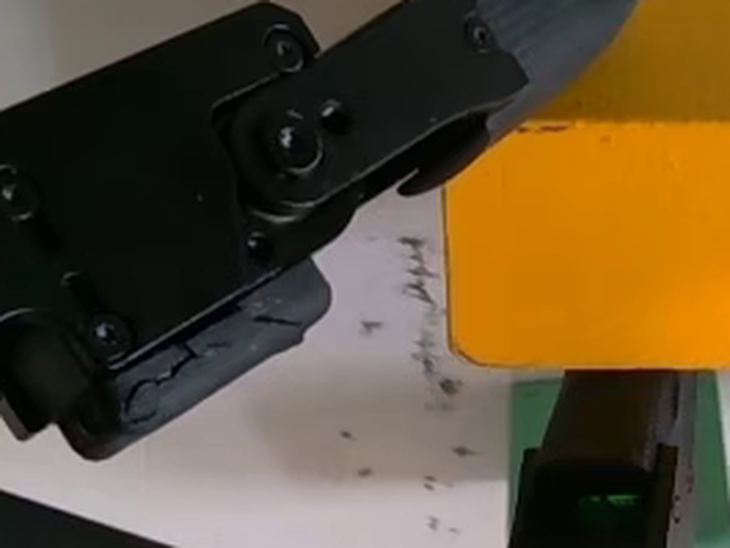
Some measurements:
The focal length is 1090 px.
The distance separating the surface at 428,543 and the surface at 56,307 is roughly 25cm.
Of the surface at 387,508 and the surface at 56,307, the one farther from the camera is the surface at 387,508.
In camera coordinates, the surface at 607,125 has a depth of 13cm.
The front-to-back separation from the surface at 61,249 back to the surface at 428,543 is 23cm.
From the camera's viewpoint, the closer of the surface at 260,400 and the surface at 174,196 is the surface at 174,196.
